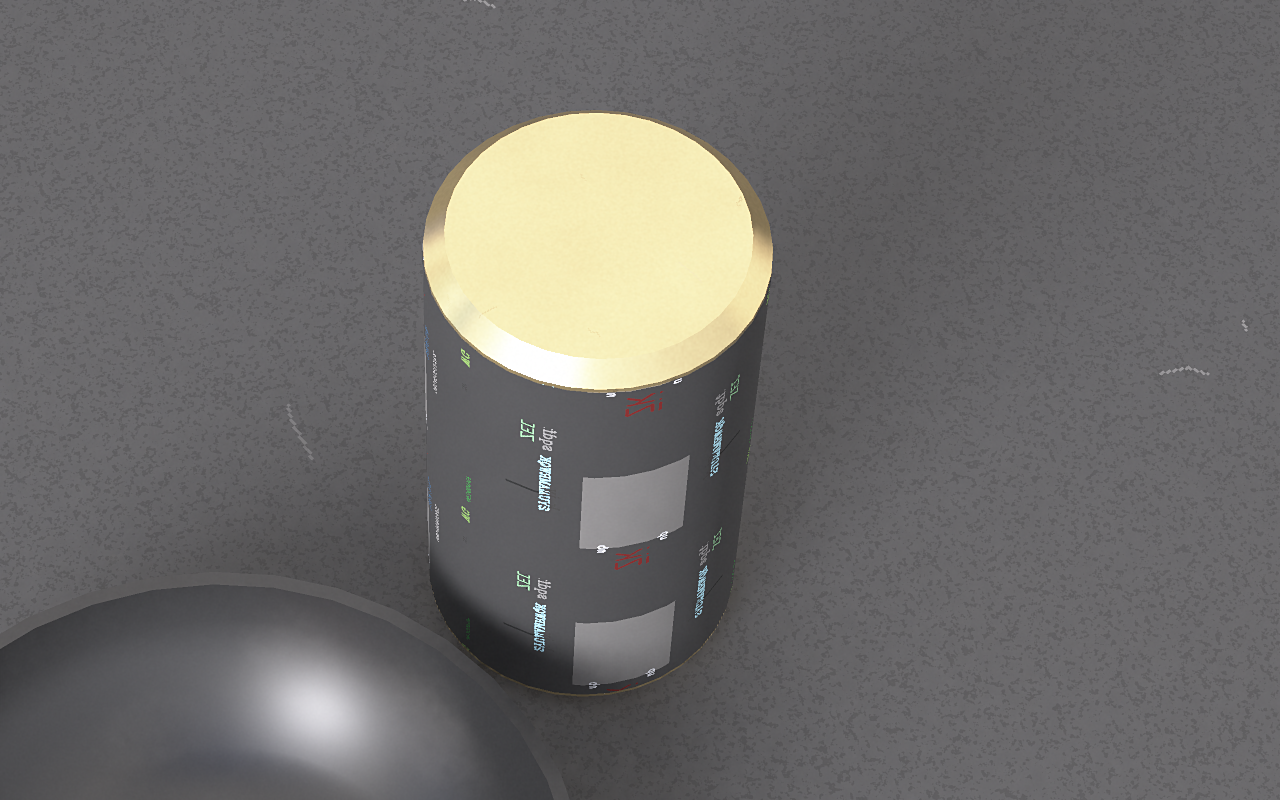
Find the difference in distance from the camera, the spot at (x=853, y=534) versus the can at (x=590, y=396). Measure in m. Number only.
0.123
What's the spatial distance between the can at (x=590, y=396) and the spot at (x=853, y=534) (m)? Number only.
0.138
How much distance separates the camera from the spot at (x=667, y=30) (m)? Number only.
0.809
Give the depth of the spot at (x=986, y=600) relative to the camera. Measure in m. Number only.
0.720
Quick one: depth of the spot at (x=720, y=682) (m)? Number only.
0.706
